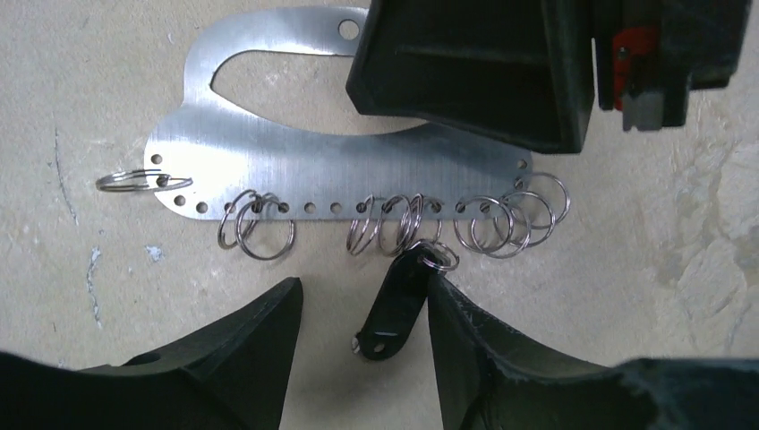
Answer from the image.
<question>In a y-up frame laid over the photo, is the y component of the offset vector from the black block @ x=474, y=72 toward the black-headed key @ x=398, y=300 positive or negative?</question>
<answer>Negative.</answer>
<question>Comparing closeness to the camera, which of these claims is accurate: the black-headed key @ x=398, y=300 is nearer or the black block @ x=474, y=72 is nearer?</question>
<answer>The black block is nearer.</answer>
